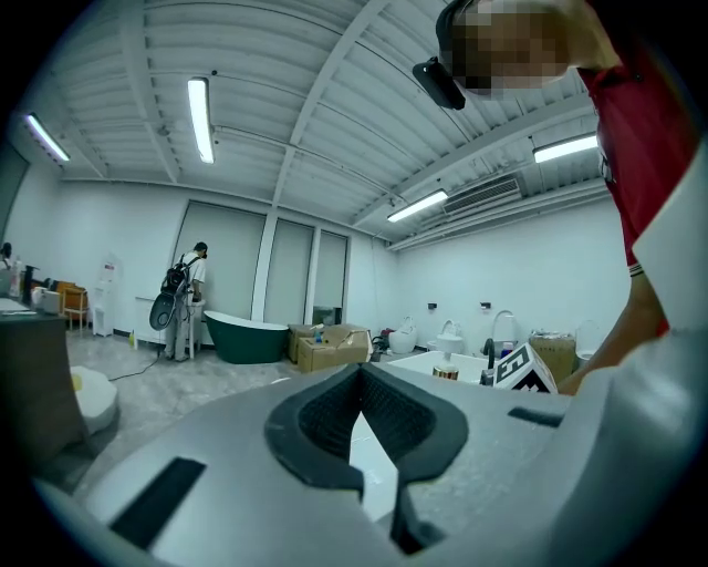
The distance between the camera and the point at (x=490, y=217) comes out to 2.5 m.
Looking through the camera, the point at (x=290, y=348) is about 2.6 m away.
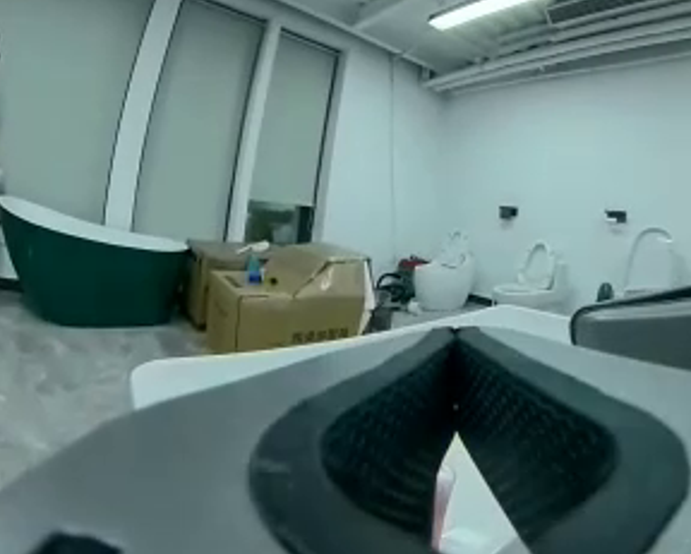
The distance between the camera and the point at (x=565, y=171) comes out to 3.1 m.
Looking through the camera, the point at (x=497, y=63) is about 3.2 m away.
